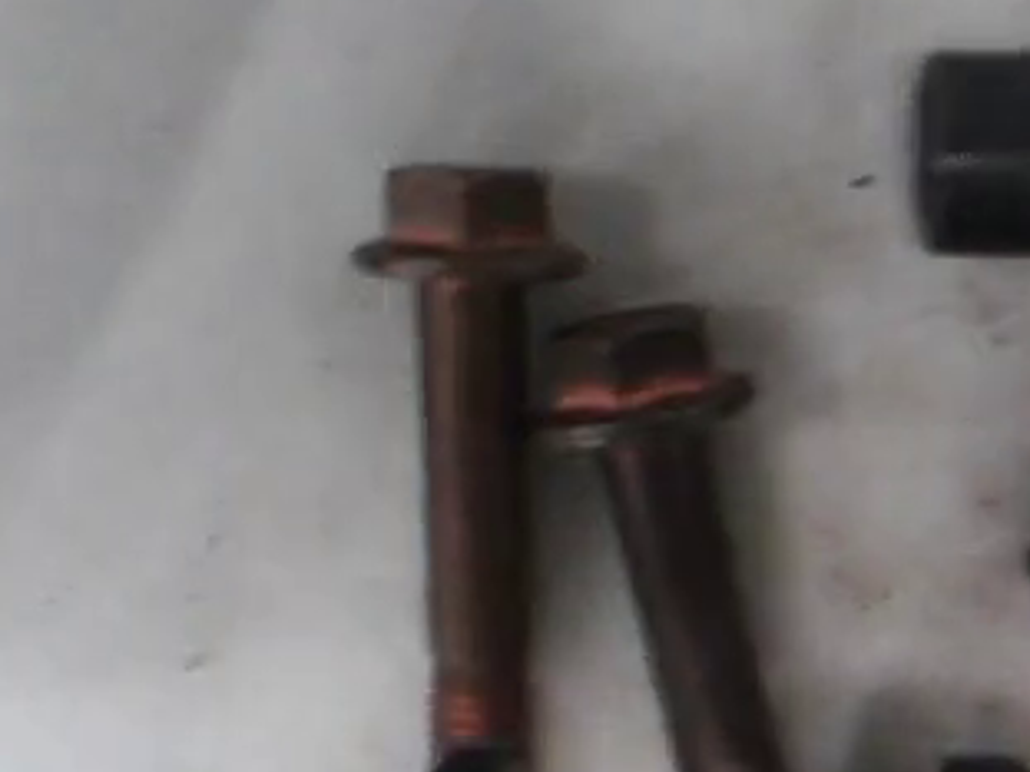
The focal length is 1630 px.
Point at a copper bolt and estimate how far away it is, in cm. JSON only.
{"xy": [471, 230], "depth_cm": 13.6}
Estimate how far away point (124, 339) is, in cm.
15.3
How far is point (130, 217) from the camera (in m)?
0.15
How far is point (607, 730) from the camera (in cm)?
15.6
